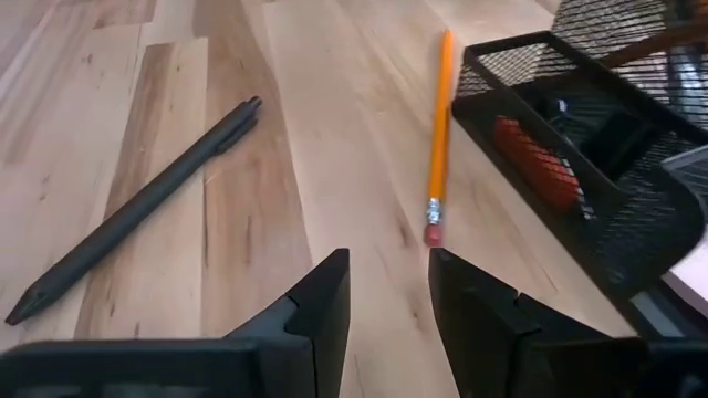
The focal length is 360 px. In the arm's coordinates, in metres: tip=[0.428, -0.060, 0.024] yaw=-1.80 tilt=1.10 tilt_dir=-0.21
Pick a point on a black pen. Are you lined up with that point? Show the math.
Black pen: pixel (68, 271)
Going straight down, the gripper lands at: (393, 305)
Offset right in the picture ~ -0.124 m
Offset up in the picture ~ 0.012 m
Picture right, in the arm's axes = (cos(yaw), sin(yaw)) = (cos(-1.80), sin(-1.80)) = (-0.227, -0.974)
Picture up, in the arm's axes = (-sin(yaw), cos(yaw)) = (0.974, -0.227)
Move = offset right * picture right + offset up * picture up = -0.124 * (-0.227, -0.974) + 0.012 * (0.974, -0.227) = (0.040, 0.118) m
Target = tip + move = (0.428, -0.060) + (0.040, 0.118) = (0.468, 0.058) m
Distance to move = sqrt(0.040**2 + 0.118**2) = 0.125 m
Lined up (within 0.02 m)? 0.125 >= 0.02, so no
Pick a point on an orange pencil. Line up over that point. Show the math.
Orange pencil: pixel (438, 154)
Going straight down, the gripper lands at: (393, 305)
Offset right in the picture ~ 0.026 m
Offset up in the picture ~ 0.078 m
Picture right, in the arm's axes = (cos(yaw), sin(yaw)) = (cos(-1.80), sin(-1.80)) = (-0.227, -0.974)
Picture up, in the arm's axes = (-sin(yaw), cos(yaw)) = (0.974, -0.227)
Move = offset right * picture right + offset up * picture up = 0.026 * (-0.227, -0.974) + 0.078 * (0.974, -0.227) = (0.070, -0.043) m
Target = tip + move = (0.428, -0.060) + (0.070, -0.043) = (0.498, -0.103) m
Distance to move = sqrt(0.070**2 + (-0.043)**2) = 0.082 m
Lined up before the move (within 0.02 m)? 0.082 >= 0.02, so no
